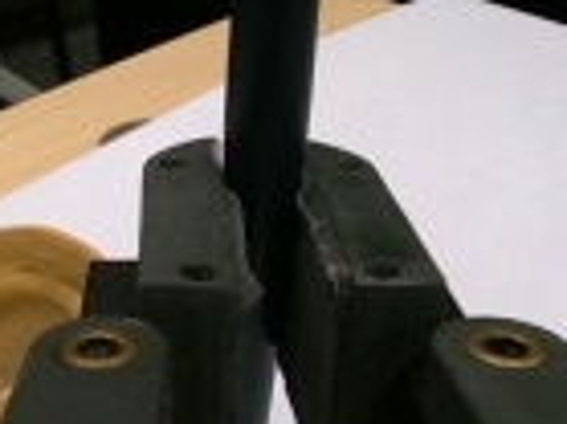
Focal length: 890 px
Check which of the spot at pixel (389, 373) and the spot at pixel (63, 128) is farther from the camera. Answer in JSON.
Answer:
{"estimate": "spot at pixel (63, 128)"}
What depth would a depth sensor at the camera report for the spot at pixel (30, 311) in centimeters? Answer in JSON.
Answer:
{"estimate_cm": 25.3}
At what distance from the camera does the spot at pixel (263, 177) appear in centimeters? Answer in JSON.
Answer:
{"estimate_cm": 9.5}
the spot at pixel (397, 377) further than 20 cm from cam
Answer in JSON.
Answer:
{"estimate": false}
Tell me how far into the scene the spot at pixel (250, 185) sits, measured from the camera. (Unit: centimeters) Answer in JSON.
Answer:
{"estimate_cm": 9.5}
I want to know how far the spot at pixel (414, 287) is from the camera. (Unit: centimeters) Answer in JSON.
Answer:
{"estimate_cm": 8.1}
